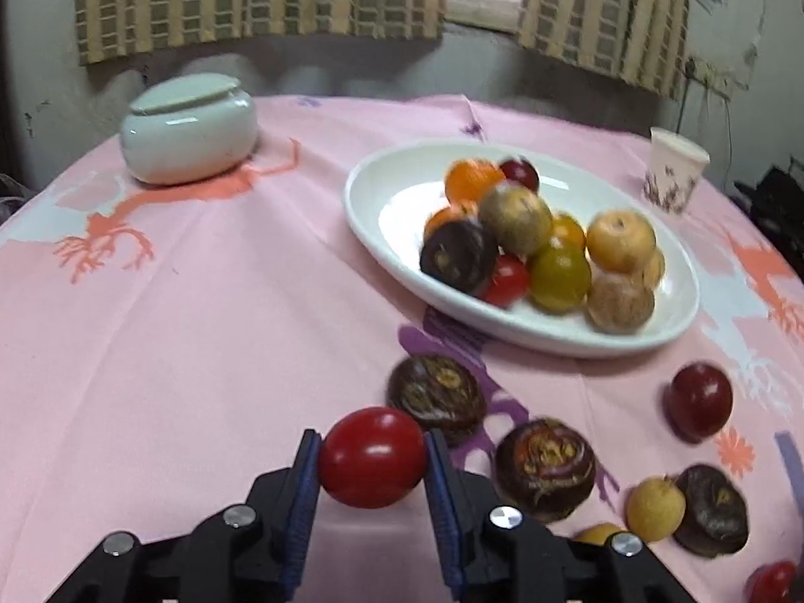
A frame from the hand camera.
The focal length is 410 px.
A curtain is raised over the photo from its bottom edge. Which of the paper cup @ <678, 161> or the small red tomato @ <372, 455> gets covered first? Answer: The small red tomato.
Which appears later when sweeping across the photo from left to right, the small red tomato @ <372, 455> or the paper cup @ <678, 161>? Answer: The paper cup.
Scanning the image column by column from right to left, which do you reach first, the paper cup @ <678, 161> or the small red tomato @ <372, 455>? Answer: The paper cup.
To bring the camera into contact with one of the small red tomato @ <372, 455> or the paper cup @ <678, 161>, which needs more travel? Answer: The paper cup.
